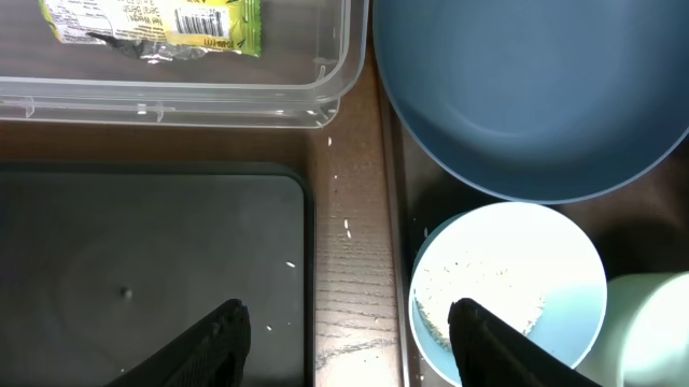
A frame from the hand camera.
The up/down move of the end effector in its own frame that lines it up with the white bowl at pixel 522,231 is 5 cm down.
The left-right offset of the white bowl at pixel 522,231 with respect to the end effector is 12 cm right.
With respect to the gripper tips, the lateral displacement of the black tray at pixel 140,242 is 14 cm left.
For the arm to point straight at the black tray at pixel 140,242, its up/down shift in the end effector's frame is 6 cm down.
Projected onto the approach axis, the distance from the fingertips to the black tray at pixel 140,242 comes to 13 cm.
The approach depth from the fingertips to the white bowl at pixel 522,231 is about 12 cm.
